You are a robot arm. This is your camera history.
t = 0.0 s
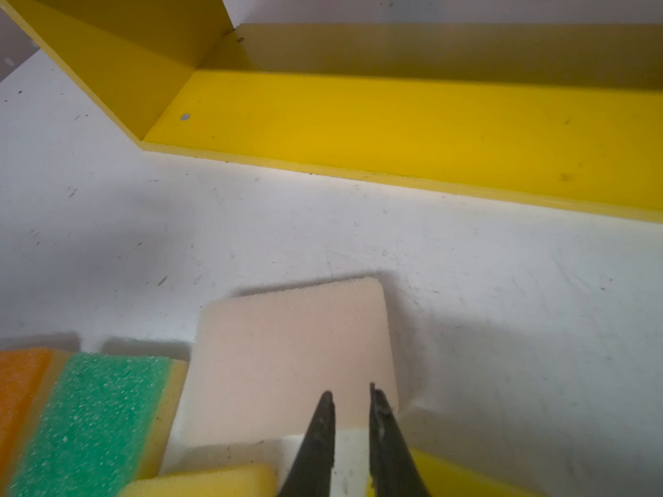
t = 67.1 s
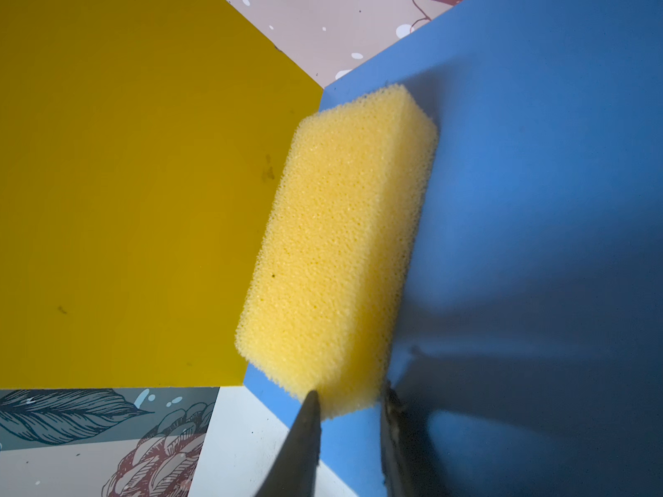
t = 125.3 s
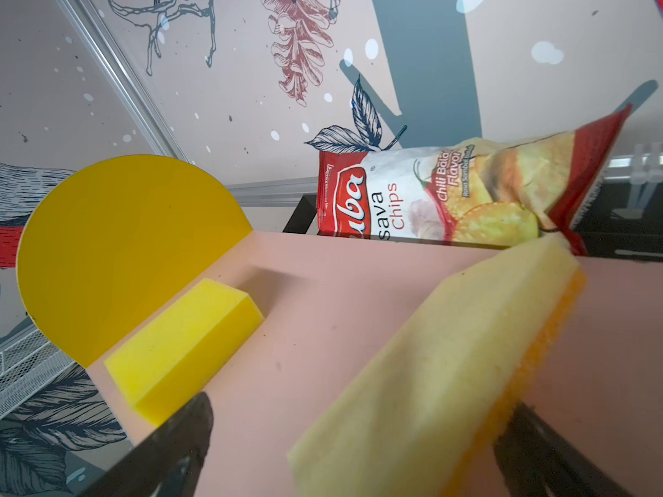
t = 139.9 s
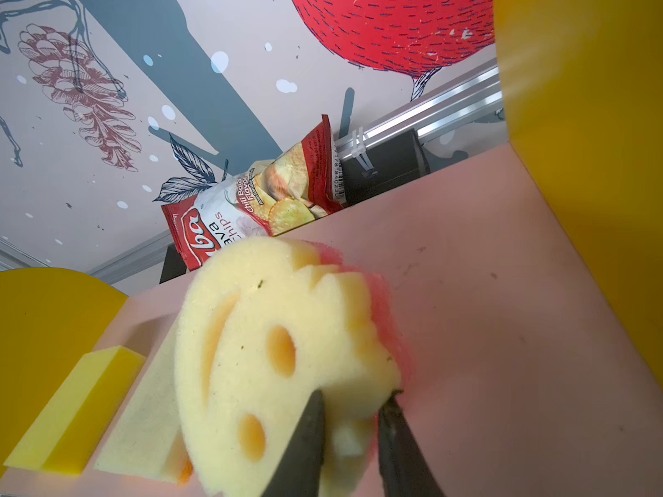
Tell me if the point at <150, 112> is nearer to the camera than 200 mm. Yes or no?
no
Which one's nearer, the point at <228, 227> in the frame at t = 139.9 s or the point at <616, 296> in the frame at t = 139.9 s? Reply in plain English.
The nearer one is the point at <616, 296> in the frame at t = 139.9 s.
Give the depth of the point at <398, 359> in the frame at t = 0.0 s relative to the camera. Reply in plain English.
Close to 165 mm.
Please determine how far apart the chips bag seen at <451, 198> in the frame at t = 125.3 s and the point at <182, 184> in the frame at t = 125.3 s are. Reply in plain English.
That's roughly 268 mm.
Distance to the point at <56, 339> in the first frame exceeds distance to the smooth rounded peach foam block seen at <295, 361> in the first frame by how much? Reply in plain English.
Just about 65 mm.
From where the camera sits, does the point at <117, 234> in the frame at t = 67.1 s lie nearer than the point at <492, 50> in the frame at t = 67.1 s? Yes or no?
no
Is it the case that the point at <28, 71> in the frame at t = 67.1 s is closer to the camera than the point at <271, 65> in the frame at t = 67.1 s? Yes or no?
yes
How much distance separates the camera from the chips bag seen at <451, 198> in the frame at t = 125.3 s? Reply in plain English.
About 207 mm from the camera.
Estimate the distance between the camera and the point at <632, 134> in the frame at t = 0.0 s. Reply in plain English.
Around 185 mm.
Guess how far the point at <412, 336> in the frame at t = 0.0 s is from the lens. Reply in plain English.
Looks like 169 mm.
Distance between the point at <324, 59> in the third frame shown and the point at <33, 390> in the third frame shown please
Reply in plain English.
That's roughly 622 mm.
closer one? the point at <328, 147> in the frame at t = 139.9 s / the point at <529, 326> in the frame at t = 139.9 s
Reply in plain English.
The point at <529, 326> in the frame at t = 139.9 s is in front.
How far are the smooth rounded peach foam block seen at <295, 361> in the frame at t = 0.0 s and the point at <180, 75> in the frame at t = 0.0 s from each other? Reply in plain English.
About 316 mm.
